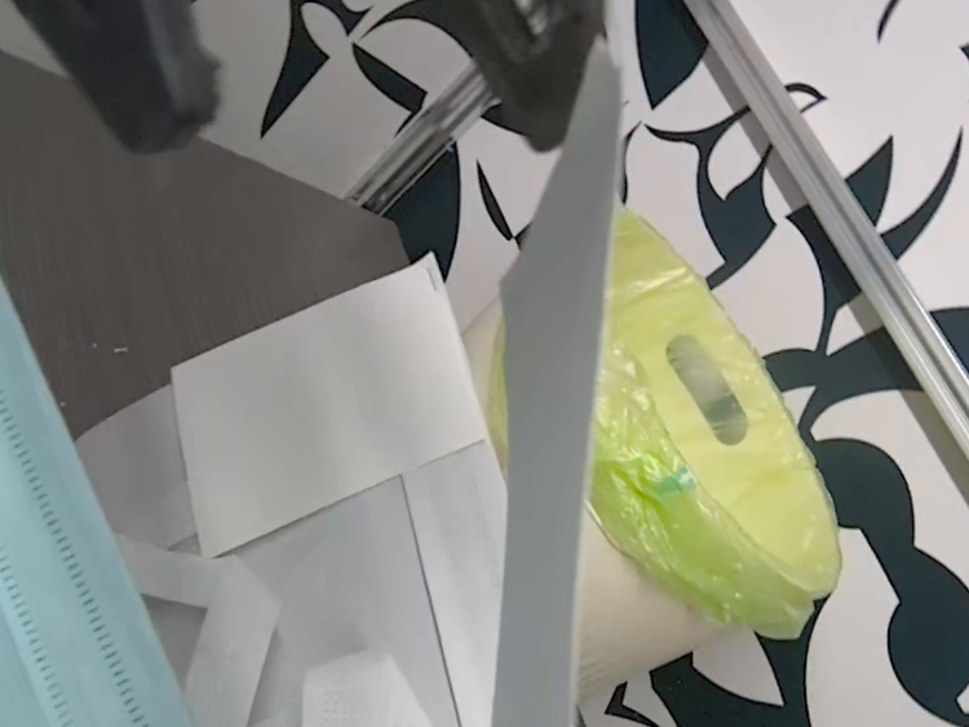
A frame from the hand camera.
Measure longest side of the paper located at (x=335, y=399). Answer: 4.9 inches.
